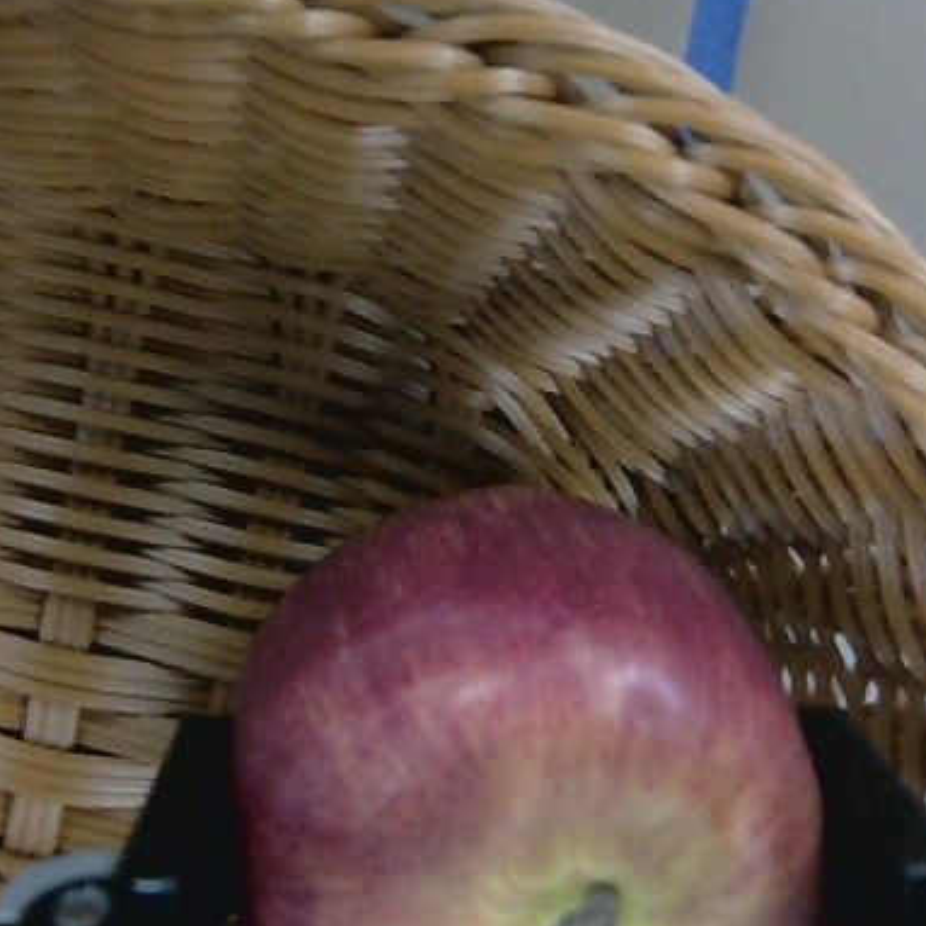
the red apple separation from fingertips - 4.0 cm
